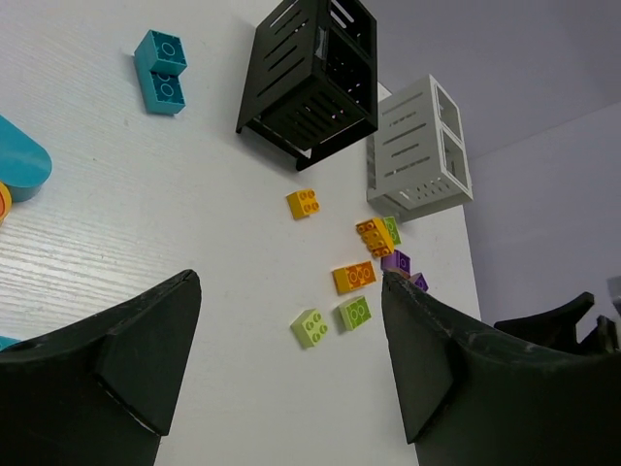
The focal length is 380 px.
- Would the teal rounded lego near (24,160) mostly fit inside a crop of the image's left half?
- yes
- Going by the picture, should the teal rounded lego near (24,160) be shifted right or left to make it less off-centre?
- right
